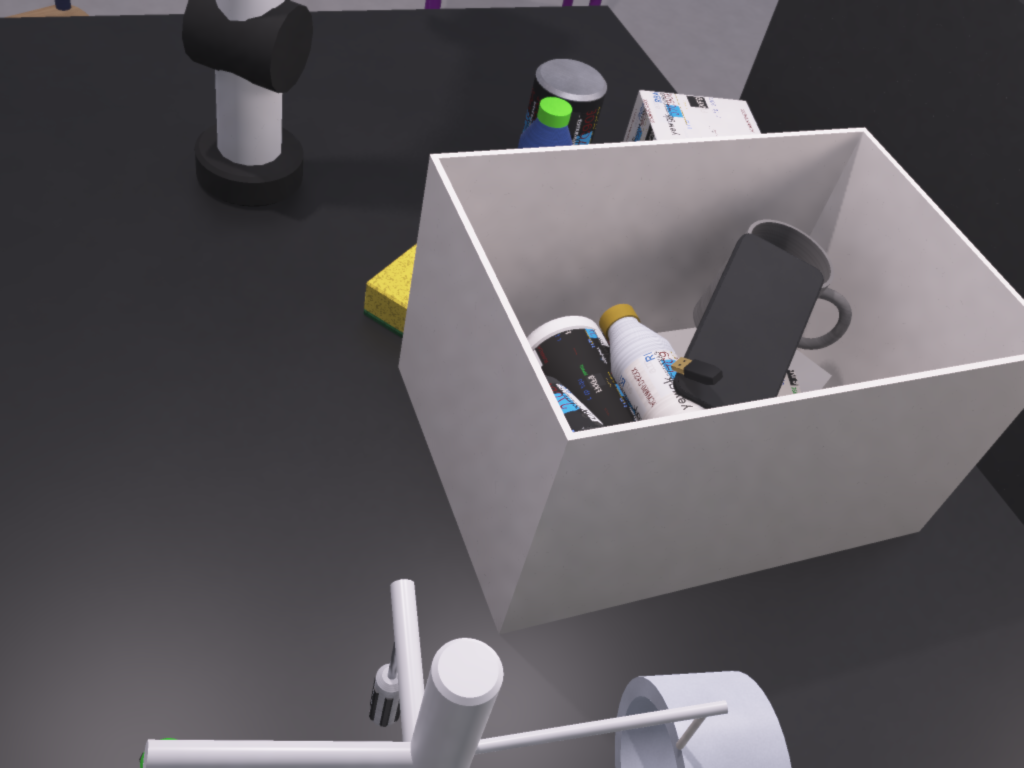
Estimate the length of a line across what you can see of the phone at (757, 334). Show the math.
Real size ≈ 7.3 cm
Endpoints: (705, 310), (795, 351)
Size in the image = √((795 − 705)² + (351 − 310)²) = 99 px
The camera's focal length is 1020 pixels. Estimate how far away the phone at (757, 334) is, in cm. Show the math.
Depth = focal length × real size / size in the image = 1020 × 7.3 / 99 = 75.2 cm
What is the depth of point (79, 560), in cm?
69.7
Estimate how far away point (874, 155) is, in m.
0.83
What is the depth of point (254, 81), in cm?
88.7
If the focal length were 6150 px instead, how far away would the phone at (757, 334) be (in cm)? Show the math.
Depth = focal length × real size / size in the image = 6150 × 7.3 / 99 = 453.5 cm
